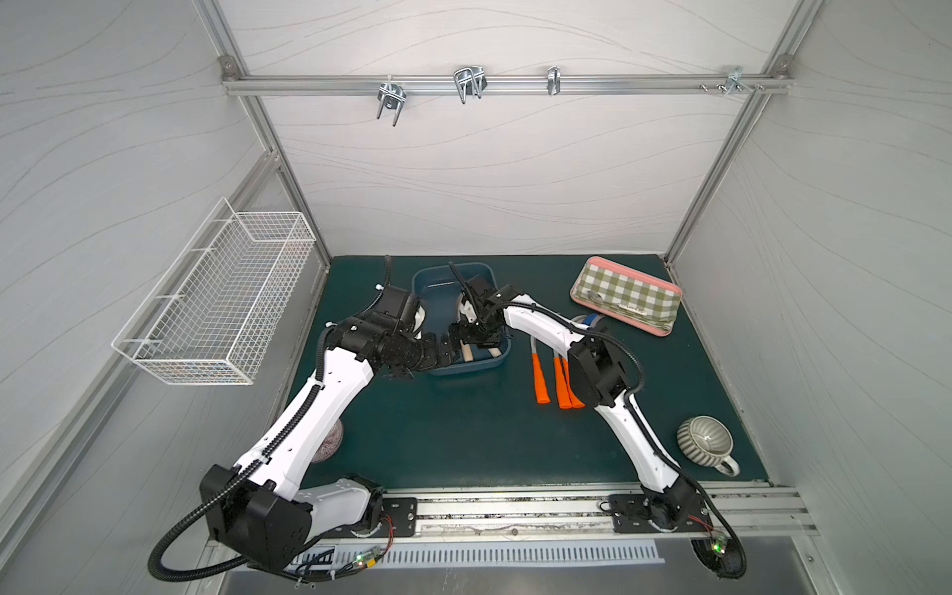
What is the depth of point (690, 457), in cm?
80.2
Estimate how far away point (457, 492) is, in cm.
80.2
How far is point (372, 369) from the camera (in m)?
0.519
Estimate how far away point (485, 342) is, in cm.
90.8
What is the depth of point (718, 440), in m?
0.831
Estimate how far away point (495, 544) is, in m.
0.728
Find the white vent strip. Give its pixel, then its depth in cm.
(391, 554), 71.4 cm
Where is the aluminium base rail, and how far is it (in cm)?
(465, 513), 76.7 cm
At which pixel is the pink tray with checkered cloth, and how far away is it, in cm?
(642, 300), 112.0 cm
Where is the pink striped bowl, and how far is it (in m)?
(332, 442), 0.836 m
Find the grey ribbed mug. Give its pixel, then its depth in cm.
(707, 441), 84.7 cm
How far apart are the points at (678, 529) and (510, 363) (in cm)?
49.6
